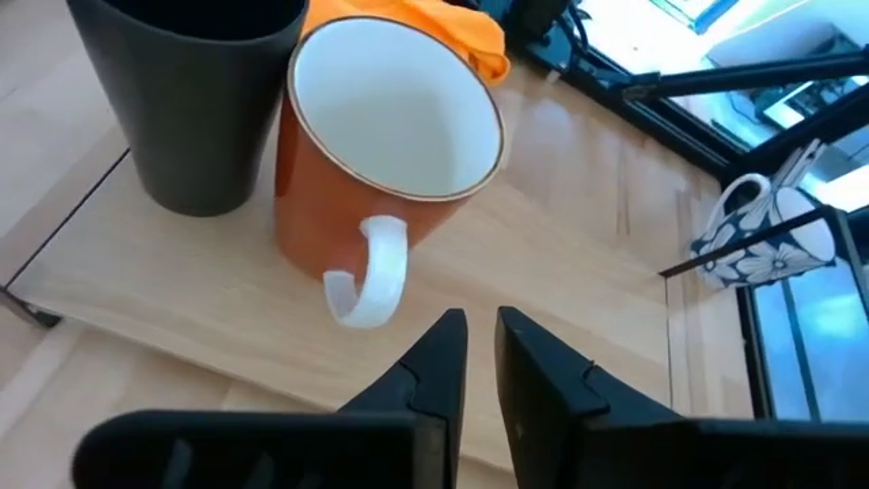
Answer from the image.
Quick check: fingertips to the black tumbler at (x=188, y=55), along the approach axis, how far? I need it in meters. 0.052
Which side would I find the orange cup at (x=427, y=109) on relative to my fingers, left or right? left
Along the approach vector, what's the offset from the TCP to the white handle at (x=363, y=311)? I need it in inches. 2.0
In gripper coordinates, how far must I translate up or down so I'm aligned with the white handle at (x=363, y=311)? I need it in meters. 0.023 down
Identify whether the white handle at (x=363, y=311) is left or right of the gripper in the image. left
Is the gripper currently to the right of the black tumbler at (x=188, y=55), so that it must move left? yes
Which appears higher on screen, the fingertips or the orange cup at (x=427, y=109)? the orange cup at (x=427, y=109)
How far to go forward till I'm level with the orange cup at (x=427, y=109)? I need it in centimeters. 12.7
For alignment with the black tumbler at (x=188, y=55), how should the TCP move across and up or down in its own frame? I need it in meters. 0.088 to the left and 0.066 up
